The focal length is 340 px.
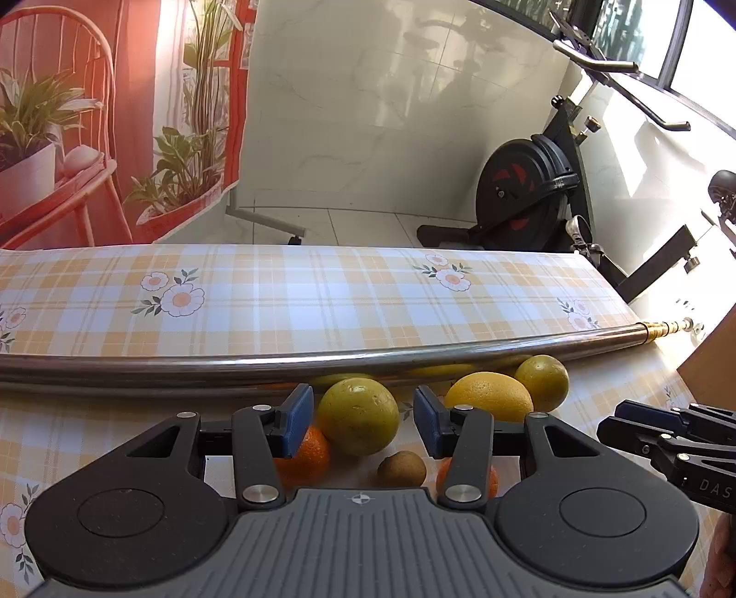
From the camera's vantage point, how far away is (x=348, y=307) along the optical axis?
11.64 inches

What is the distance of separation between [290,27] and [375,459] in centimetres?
119.6

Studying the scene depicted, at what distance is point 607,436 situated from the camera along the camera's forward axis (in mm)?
164

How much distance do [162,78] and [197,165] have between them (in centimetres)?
28.2

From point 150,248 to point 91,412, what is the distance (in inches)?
7.58

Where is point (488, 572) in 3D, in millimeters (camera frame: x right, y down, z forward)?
(20, 40, 39)

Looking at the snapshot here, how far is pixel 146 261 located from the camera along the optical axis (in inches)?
11.26

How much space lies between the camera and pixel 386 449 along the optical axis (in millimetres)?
210

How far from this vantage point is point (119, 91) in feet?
1.37

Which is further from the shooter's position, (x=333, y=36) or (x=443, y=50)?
(x=443, y=50)

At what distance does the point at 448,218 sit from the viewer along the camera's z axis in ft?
5.03

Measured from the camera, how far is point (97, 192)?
0.48m

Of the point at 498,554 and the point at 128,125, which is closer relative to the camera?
the point at 498,554

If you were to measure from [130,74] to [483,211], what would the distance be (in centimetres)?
124.6

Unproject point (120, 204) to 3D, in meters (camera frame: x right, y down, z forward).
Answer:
(-0.505, -0.226, 0.567)

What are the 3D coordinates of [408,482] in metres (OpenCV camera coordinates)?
(0.028, 0.099, 0.180)

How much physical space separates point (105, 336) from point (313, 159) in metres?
1.14

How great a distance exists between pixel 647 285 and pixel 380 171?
104.5 cm

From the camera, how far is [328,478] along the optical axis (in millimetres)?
188

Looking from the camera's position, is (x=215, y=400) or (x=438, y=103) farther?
(x=438, y=103)

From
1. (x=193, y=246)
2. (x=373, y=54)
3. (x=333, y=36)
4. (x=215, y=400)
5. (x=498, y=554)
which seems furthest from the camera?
(x=373, y=54)

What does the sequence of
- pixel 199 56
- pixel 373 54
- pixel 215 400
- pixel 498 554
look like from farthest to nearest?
pixel 373 54 > pixel 199 56 > pixel 215 400 > pixel 498 554

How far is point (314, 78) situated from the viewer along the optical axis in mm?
963
